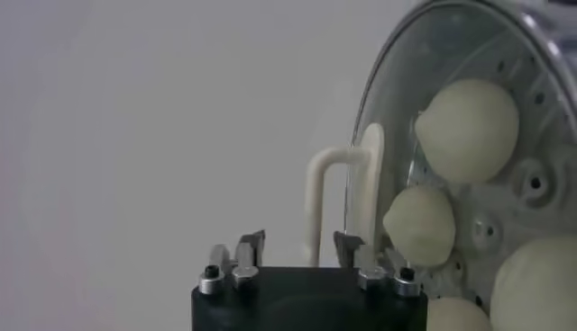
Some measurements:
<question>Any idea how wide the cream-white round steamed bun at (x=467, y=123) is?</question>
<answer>7 cm</answer>
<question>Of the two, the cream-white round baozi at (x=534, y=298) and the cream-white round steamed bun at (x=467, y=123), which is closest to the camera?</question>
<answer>the cream-white round baozi</answer>
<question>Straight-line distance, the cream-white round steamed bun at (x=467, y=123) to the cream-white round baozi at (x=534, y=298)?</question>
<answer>12 cm</answer>
